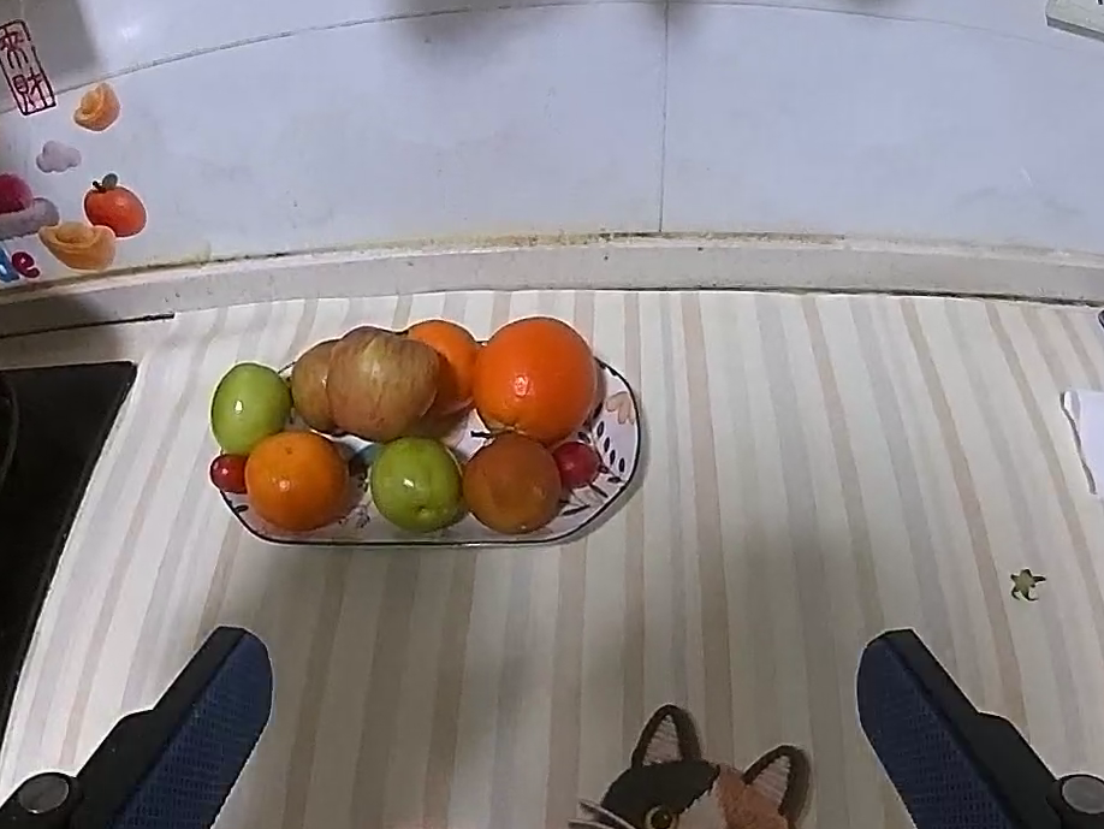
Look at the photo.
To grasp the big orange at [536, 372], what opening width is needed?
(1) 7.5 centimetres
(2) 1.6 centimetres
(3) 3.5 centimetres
1
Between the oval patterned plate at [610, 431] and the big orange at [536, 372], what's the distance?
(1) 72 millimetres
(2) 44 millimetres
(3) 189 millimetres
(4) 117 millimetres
1
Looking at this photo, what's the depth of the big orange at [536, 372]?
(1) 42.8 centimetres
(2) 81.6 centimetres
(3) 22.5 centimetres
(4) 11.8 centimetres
1
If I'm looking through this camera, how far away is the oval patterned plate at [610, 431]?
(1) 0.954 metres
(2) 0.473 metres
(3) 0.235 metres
2
